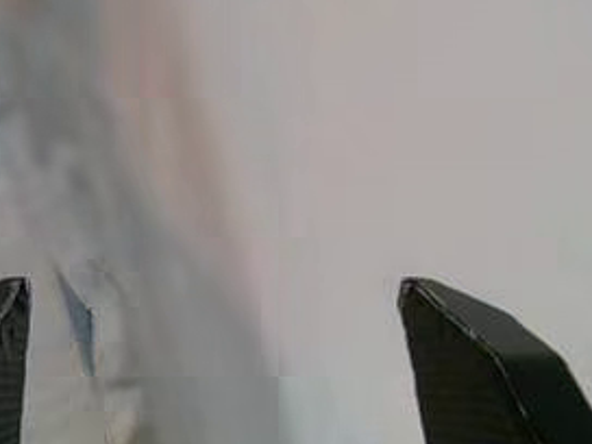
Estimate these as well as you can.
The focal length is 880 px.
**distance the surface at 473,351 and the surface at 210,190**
about 163 mm

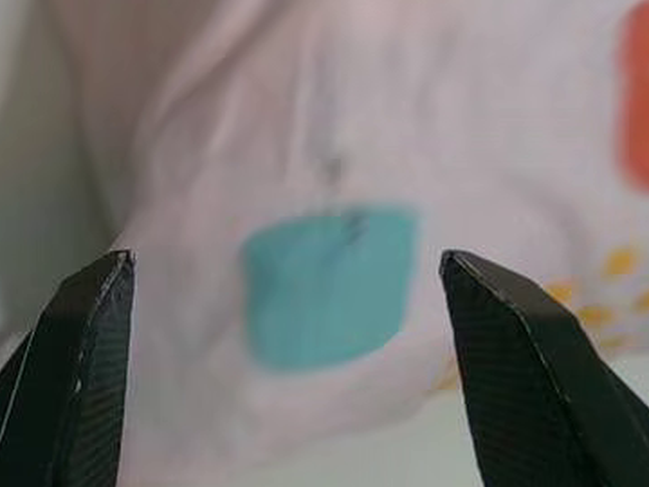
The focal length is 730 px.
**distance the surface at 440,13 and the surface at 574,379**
about 138 mm

